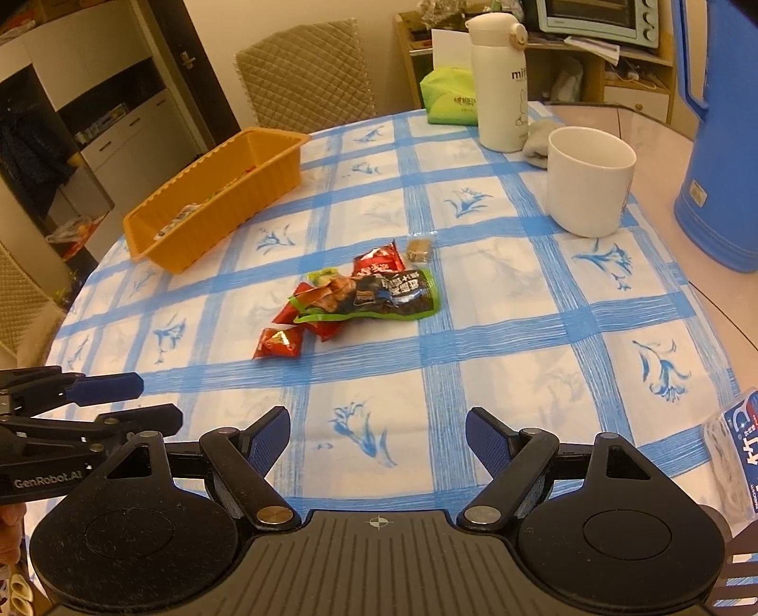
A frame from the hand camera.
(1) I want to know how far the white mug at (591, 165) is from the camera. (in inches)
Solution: It's 8.7 in away.
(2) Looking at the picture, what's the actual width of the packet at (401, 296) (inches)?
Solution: Probably around 1.2 in.
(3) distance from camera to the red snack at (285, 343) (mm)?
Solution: Somewhere near 270 mm.
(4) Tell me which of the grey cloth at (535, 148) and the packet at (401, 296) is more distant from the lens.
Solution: The grey cloth is farther.
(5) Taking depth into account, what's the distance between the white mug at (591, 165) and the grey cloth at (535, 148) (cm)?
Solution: Looks like 15.6 cm.
